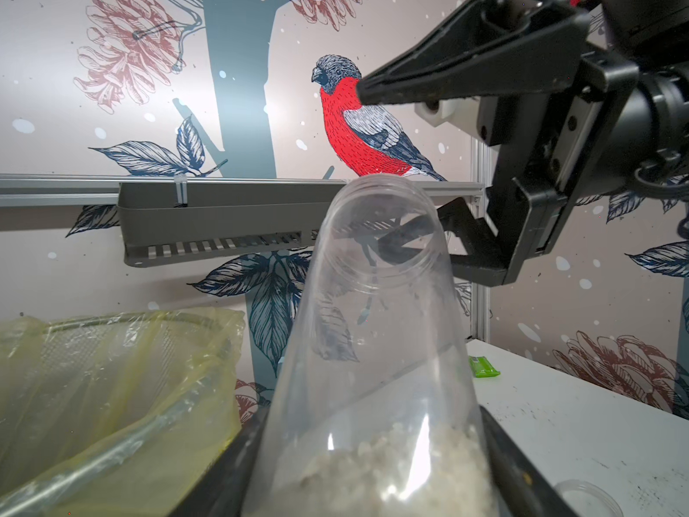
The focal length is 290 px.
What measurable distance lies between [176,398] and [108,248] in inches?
14.89

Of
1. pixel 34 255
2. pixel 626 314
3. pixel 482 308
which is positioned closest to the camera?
pixel 34 255

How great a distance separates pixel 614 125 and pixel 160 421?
23.7 centimetres

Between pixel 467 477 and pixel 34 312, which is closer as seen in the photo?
pixel 467 477

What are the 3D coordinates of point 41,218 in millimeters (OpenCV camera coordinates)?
(-383, -48, 406)

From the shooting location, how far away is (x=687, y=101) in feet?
0.39

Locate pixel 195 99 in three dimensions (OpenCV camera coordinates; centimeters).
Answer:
(-23.2, -23.5, 48.1)

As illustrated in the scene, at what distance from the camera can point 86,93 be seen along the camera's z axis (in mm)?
416

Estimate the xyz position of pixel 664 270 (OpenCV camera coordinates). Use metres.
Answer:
(0.601, 0.022, 0.499)

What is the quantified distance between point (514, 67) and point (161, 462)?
21.5 cm

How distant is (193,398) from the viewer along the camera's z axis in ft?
0.56

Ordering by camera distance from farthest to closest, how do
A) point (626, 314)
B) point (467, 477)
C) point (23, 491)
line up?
point (626, 314)
point (23, 491)
point (467, 477)

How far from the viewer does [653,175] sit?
0.418ft

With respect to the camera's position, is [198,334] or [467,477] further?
[198,334]

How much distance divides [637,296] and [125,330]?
83.9 cm

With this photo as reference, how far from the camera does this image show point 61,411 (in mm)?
296

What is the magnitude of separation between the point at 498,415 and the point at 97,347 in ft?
1.98

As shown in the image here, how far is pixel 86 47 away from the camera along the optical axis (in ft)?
1.35

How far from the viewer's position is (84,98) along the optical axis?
0.42 meters

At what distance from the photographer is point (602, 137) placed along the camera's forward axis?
4.40 inches

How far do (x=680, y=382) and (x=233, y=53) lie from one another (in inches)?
39.07

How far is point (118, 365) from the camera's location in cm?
30.8

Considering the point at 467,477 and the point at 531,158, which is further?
the point at 531,158
